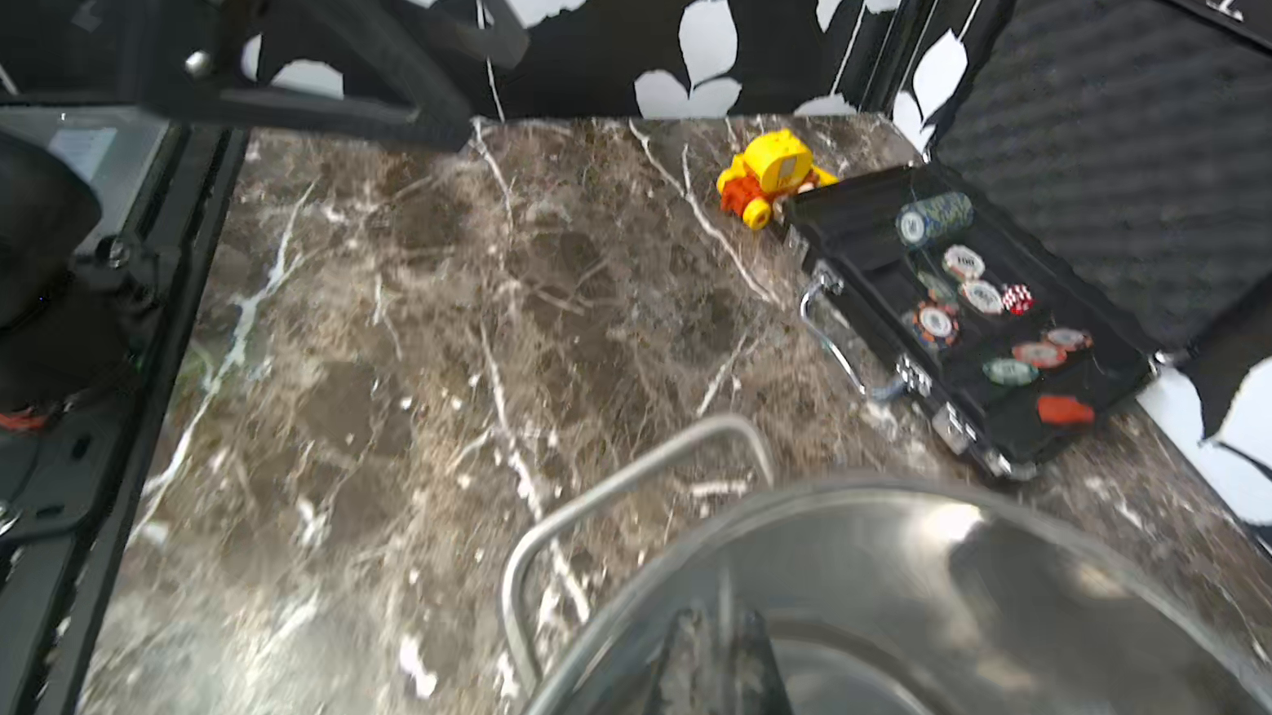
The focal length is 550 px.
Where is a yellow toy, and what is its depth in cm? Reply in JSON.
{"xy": [773, 171], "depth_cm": 51.3}
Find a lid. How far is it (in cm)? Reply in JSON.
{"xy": [1165, 147], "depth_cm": 42.8}
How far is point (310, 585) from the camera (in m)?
0.290
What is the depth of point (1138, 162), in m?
0.445
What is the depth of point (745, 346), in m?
0.442
